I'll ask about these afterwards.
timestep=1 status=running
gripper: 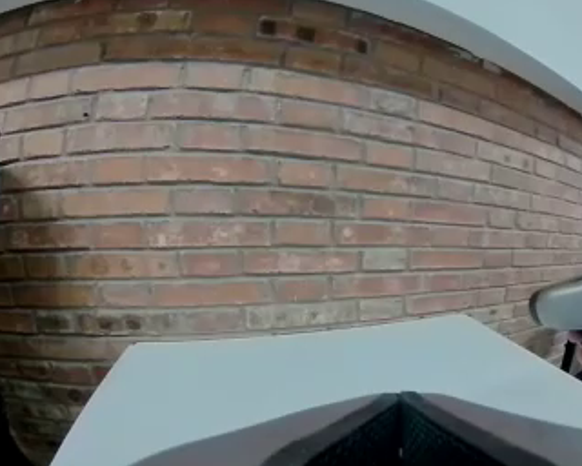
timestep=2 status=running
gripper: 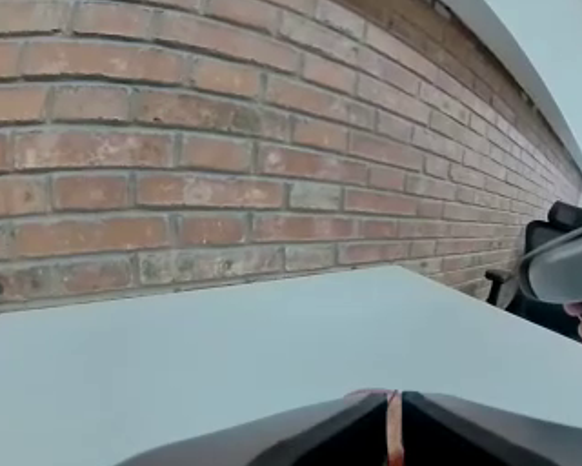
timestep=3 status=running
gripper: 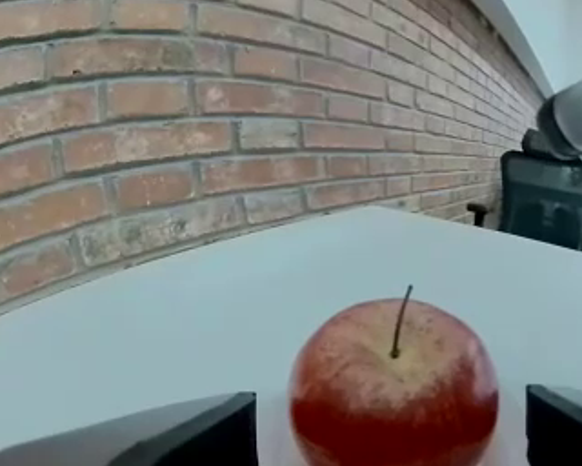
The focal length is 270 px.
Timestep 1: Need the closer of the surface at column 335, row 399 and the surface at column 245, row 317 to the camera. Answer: The surface at column 335, row 399.
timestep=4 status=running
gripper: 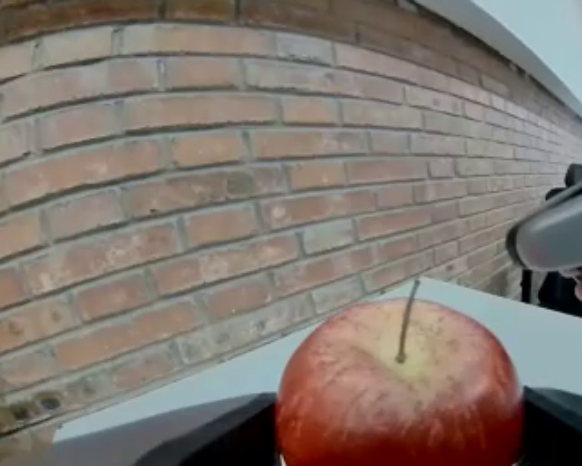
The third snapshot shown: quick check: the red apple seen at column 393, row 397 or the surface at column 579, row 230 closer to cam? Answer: The red apple seen at column 393, row 397.
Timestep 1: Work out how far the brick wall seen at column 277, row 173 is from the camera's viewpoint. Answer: Around 54.6 centimeters.
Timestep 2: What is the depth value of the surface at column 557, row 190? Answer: Around 127.5 centimeters.
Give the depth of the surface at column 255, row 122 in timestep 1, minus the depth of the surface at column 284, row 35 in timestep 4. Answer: 7.8 centimeters.
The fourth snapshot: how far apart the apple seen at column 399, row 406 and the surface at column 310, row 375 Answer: Around 2.2 centimeters.
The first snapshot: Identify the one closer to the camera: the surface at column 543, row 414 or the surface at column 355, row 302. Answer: The surface at column 543, row 414.
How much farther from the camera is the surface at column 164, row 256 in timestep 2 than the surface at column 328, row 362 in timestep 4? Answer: 37.9 centimeters.
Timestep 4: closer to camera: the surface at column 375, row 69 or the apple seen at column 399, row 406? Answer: The apple seen at column 399, row 406.
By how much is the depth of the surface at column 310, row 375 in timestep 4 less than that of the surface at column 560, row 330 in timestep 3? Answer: 7.9 centimeters.
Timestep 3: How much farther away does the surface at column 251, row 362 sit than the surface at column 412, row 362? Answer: Around 11.2 centimeters.
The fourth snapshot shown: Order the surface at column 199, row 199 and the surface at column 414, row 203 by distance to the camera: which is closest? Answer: The surface at column 199, row 199.
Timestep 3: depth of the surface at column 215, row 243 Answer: Around 45.1 centimeters.
